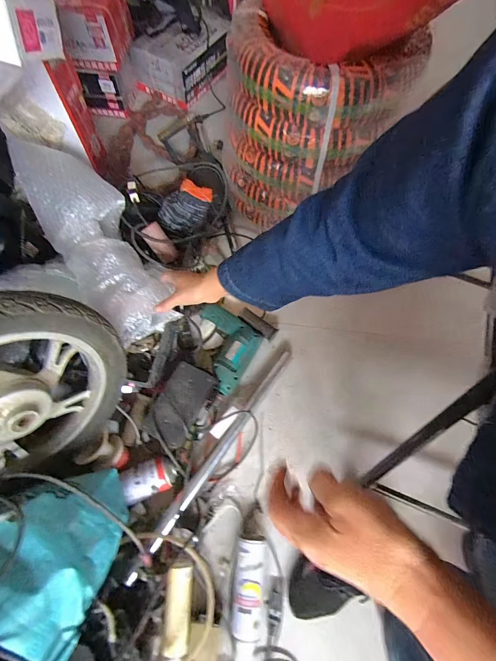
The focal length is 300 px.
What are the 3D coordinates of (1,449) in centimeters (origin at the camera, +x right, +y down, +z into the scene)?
(-37.6, 18.1, 44.8)

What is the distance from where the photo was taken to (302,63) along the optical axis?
544mm

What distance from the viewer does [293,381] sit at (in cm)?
72.9

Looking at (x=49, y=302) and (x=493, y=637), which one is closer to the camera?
(x=493, y=637)

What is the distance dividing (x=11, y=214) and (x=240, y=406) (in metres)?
0.63

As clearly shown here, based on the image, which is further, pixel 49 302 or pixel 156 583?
pixel 156 583

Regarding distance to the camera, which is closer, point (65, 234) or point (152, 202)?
point (65, 234)

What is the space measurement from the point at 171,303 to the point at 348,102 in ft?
1.53

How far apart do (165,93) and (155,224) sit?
25.57 inches

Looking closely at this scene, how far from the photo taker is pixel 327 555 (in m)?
0.19

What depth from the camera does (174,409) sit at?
2.004ft

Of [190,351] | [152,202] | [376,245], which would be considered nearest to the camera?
[376,245]

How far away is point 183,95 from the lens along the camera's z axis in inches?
40.40

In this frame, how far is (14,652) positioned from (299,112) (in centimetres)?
88.7

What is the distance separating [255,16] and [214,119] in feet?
1.57

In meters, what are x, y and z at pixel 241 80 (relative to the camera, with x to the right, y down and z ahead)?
(-0.013, -0.477, 0.587)

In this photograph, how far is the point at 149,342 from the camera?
64.9 centimetres

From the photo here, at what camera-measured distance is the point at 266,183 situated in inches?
27.60

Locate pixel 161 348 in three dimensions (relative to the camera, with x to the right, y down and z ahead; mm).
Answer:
(-189, 41, 651)

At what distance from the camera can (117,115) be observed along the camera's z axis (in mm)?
1012

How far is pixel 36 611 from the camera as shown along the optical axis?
36.2 centimetres

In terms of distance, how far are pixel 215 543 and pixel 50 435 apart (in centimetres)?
37.6

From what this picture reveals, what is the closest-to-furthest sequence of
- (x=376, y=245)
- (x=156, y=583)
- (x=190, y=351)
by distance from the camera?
(x=376, y=245)
(x=156, y=583)
(x=190, y=351)
